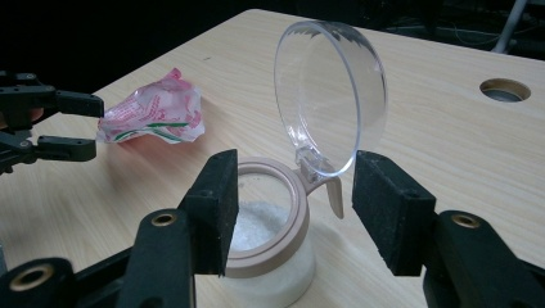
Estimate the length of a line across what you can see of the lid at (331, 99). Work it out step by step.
Actual size: about 7.4 cm
Endpoints: (322, 21), (341, 173)
Size in the image = sqrt((341 - 322)^2 + (173 - 21)^2) = 153 px
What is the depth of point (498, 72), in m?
0.359
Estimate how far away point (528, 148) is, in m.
0.274
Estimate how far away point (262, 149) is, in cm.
33.5
